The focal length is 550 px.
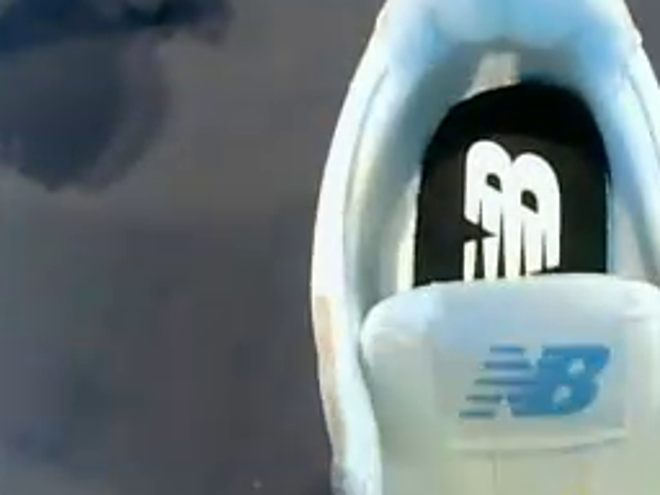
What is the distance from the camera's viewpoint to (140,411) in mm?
221

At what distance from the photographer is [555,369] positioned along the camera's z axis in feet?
0.30

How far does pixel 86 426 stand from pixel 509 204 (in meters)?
0.21

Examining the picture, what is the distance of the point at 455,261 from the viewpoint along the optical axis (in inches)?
6.03

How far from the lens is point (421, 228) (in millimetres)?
159

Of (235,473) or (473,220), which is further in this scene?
(235,473)

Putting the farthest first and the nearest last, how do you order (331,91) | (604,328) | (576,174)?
(331,91), (576,174), (604,328)

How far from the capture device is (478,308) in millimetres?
96

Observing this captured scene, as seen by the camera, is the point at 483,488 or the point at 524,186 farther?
the point at 524,186

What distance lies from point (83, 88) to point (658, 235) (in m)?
0.29

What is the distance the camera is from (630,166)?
10.9cm

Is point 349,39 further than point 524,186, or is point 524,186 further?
point 349,39

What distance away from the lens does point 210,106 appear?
0.25 m

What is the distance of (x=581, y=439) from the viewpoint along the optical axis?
0.09 m

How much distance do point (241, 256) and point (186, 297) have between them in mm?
29

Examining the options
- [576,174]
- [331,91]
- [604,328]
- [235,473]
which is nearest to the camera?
[604,328]

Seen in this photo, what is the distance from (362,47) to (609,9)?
147 mm

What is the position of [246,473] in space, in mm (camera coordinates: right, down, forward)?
(-37, 85, 201)

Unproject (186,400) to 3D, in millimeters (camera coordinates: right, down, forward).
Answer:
(-62, 59, 215)

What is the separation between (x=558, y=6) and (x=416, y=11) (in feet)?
0.10

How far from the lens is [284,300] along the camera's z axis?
0.21 m

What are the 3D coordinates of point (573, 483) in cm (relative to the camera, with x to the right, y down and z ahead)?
(4.6, 4.6, 9.0)

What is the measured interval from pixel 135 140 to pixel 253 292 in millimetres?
106
